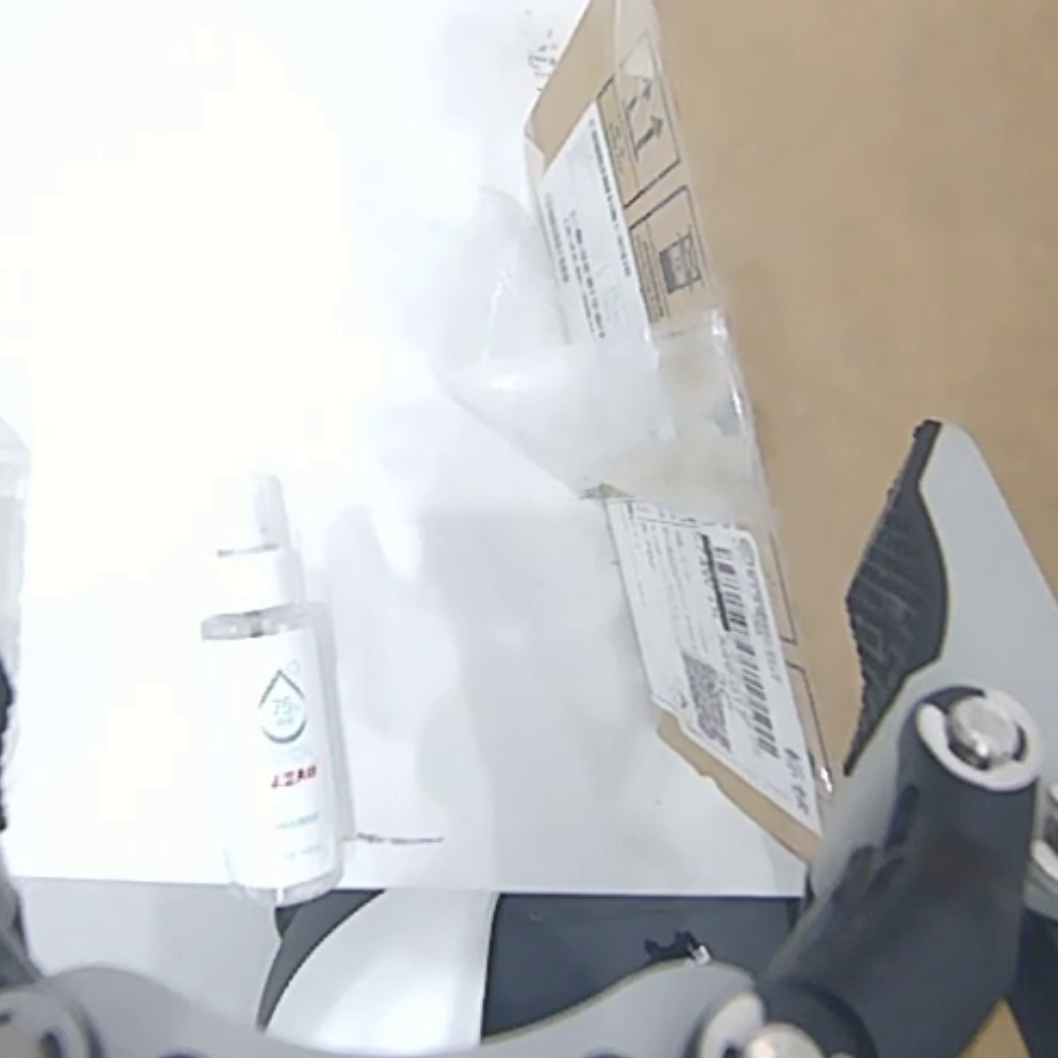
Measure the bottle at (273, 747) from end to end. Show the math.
Actual size ≈ 13.9 cm
Edges: (237, 481), (295, 901)
Size in the image = sqrt((295 - 237)^2 + (901 - 481)^2) = 424 px
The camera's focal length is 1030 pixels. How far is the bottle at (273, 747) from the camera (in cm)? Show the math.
Distance from the camera = focal length * actual size / size in the image = 1030 * 13.9 / 424 = 33.8 cm
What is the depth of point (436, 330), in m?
0.39
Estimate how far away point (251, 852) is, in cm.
33.4
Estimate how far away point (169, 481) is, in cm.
37.7
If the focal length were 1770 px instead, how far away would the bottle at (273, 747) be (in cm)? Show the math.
Distance from the camera = focal length * actual size / size in the image = 1770 * 13.9 / 424 = 58.0 cm
